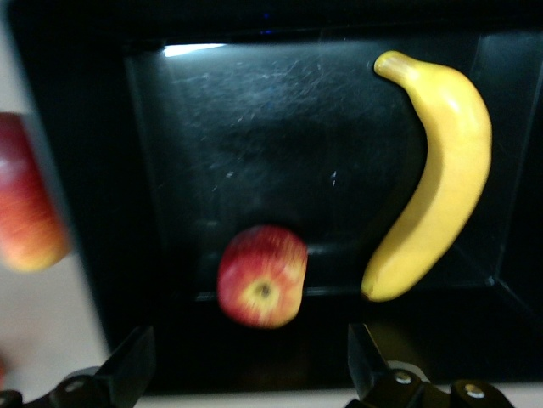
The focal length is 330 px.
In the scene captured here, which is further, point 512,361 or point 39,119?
point 512,361

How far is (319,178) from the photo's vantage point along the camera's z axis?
0.267m

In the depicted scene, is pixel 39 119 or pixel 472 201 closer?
pixel 39 119

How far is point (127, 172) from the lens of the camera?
23.0cm

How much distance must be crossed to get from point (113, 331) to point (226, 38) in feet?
0.686

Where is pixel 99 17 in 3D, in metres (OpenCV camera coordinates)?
(-0.096, -0.104, 0.179)

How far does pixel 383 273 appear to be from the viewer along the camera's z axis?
266 mm

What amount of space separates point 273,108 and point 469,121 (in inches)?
5.29

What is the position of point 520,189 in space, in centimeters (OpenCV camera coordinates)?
(20.0, -1.5, 26.5)

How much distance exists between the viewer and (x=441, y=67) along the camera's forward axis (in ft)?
0.720

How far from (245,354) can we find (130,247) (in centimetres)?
11.6

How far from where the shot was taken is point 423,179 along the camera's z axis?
0.832 feet

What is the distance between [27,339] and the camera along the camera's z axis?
337mm

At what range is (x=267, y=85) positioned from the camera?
240 millimetres

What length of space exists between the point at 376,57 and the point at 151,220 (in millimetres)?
210

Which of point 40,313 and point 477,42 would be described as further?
point 40,313

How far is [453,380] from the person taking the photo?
218 millimetres

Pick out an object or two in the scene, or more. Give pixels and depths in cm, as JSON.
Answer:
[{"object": "box", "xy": [254, 136], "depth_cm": 25.5}, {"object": "red-yellow apple", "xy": [261, 276], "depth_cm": 22.8}, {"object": "banana", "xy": [441, 178], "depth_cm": 23.2}]
